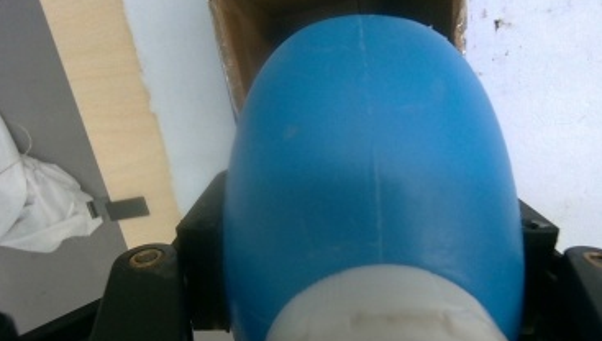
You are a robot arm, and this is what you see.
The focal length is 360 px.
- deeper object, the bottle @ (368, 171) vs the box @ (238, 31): the box
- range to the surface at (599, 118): 29.2 centimetres
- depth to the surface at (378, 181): 6.5 centimetres
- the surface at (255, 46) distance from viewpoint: 19.3 centimetres
